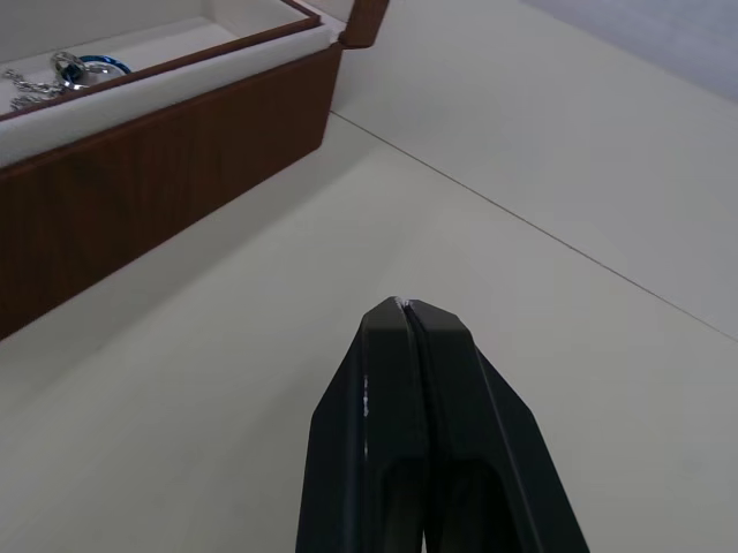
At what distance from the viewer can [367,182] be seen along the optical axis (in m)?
0.215

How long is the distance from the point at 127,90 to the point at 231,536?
11.8 centimetres

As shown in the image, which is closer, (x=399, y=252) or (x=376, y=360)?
(x=376, y=360)

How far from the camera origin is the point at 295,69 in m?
0.172

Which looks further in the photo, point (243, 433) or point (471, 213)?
point (471, 213)

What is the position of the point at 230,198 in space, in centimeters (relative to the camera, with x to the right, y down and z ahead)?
(-5.7, -3.0, 18.3)

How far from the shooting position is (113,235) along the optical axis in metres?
0.139

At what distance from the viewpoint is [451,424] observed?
2.36 inches

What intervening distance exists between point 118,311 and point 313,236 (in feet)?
0.248

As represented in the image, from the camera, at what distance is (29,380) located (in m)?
0.120

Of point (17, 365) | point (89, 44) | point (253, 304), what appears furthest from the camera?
point (89, 44)

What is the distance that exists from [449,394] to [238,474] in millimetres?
79

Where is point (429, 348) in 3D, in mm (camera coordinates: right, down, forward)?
(9, 12, 71)

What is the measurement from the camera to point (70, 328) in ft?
0.434

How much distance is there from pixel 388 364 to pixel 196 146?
11.5 centimetres

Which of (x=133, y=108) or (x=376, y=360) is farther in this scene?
(x=133, y=108)

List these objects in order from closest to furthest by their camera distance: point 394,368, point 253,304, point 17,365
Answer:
point 394,368
point 17,365
point 253,304

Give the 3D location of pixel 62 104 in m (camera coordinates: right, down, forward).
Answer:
(-0.075, -0.041, 0.108)

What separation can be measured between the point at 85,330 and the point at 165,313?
0.022 m

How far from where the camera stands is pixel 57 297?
0.133 metres

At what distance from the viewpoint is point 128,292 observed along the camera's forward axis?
145 mm

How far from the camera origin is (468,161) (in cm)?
25.1
